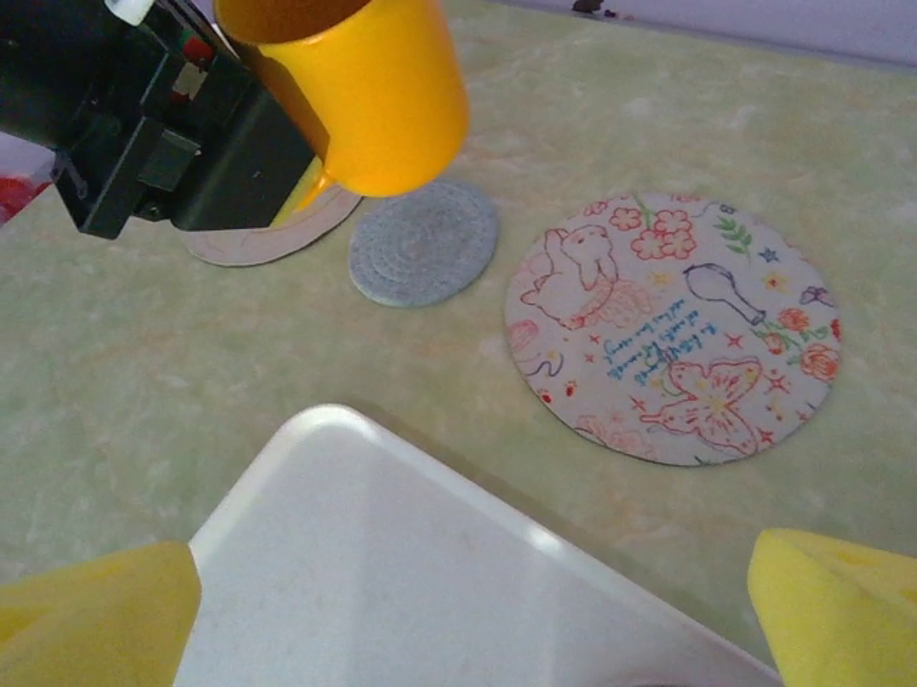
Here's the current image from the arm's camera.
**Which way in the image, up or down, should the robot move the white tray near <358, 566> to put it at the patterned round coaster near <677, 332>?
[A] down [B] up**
B

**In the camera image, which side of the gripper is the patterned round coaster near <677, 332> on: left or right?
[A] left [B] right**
B

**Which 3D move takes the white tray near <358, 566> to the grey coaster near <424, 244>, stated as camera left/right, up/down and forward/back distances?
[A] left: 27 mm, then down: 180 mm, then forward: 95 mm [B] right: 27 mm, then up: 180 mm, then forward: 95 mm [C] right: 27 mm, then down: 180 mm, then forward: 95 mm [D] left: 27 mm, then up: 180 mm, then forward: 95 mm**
B

